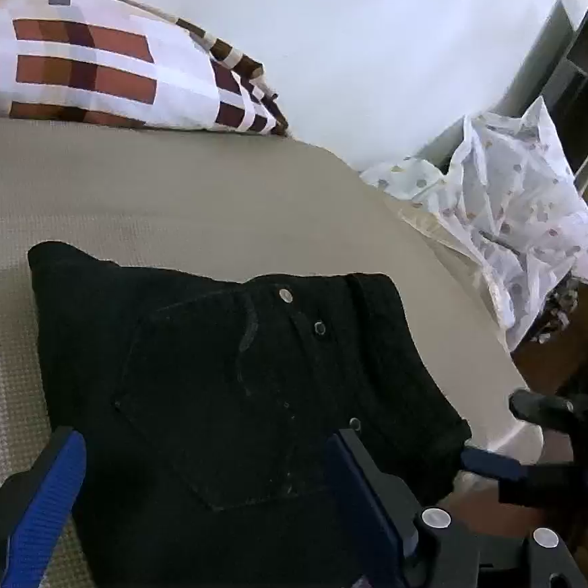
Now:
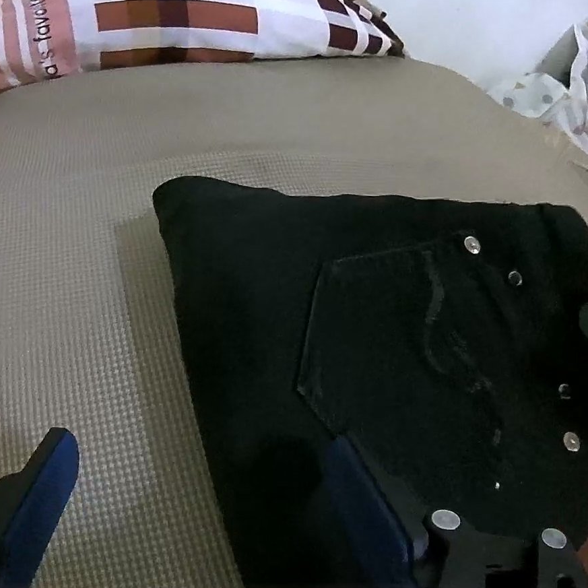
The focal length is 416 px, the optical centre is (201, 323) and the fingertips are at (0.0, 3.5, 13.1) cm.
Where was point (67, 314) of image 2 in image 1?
out of view
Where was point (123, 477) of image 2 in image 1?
out of view
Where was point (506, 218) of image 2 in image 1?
[317, 281]
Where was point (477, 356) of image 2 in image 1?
[283, 385]
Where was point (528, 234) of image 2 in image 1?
[335, 294]
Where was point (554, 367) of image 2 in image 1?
[348, 402]
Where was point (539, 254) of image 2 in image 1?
[343, 311]
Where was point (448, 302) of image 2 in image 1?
[260, 337]
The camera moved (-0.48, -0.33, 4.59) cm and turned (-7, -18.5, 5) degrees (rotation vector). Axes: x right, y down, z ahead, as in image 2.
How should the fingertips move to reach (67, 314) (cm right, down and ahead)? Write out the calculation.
Same point in image 1: out of view, so can't triangulate
Depth by eye ≈ 20.1 cm
Right of the camera ≈ -6.8 cm
Down from the camera ≈ -0.4 cm
From the fingertips = (right, down, depth) - fingertips = (-6.8, -0.4, 20.1) - (0.0, 3.5, 13.1) = (-6.8, -3.9, 7.0) cm
Between the fingers? no
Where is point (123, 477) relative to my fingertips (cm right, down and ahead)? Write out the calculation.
Same point in image 1: out of view, so can't triangulate
Depth by eye ≈ 15.8 cm
Right of the camera ≈ -3.2 cm
Down from the camera ≈ 6.2 cm
From the fingertips = (right, down, depth) - fingertips = (-3.2, 6.2, 15.8) - (0.0, 3.5, 13.1) = (-3.2, 2.7, 2.7) cm
Between the fingers? no
